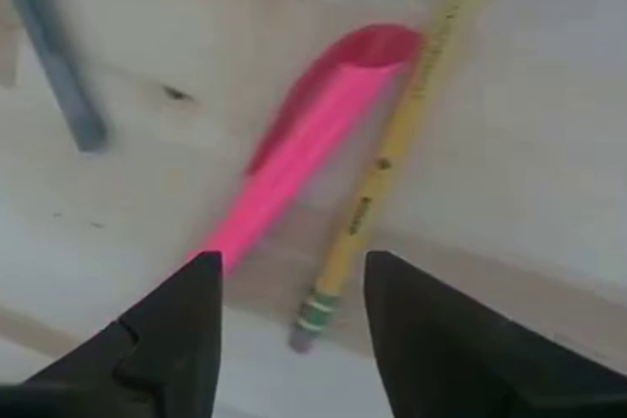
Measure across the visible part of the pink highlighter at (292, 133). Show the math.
Actual size ≈ 1.7 cm
Edge pixels: (275, 119), (323, 160)
Apparent size = √((323 - 275)² + (160 - 119)²) = 63 px
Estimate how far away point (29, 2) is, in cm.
15.6
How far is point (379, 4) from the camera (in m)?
0.134
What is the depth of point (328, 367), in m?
0.165
